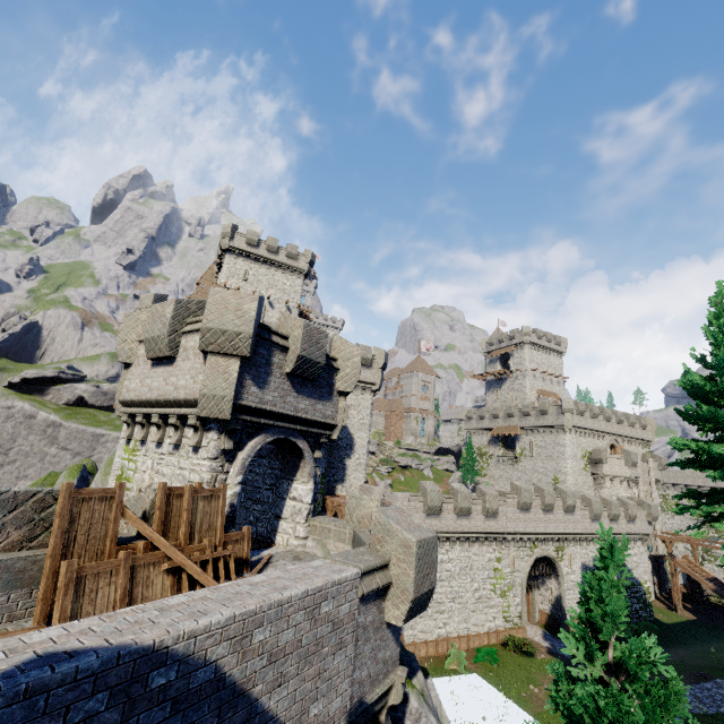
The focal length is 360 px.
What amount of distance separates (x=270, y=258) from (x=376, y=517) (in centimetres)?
4198

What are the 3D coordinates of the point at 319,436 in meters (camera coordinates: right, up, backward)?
(-1.57, -2.74, -13.38)

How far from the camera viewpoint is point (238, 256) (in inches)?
1741

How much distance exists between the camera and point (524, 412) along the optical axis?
54812 millimetres

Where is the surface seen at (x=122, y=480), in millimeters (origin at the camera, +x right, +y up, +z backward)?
(-7895, -3901, -11945)

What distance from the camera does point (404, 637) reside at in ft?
83.9

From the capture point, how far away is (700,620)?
39.1 metres

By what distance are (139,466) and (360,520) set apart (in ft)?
24.0

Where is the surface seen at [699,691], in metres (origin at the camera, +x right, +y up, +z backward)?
(22.62, -22.09, -24.25)

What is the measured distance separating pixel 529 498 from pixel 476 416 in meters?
32.6

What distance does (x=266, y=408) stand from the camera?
10938 mm

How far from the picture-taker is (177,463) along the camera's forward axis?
1053cm

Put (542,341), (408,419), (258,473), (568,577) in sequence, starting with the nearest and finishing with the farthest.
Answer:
1. (258,473)
2. (568,577)
3. (542,341)
4. (408,419)

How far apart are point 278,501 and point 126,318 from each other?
8.57 metres

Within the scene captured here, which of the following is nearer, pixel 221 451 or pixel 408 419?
pixel 221 451

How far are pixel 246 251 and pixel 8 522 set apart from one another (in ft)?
138

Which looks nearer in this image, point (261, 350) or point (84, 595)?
point (84, 595)

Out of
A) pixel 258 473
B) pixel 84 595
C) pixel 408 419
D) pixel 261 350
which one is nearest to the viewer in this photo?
pixel 84 595

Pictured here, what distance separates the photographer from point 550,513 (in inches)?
1319

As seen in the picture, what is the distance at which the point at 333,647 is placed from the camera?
6.55 m

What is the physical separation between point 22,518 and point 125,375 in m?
7.15

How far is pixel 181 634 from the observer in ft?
14.2

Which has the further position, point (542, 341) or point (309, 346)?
point (542, 341)
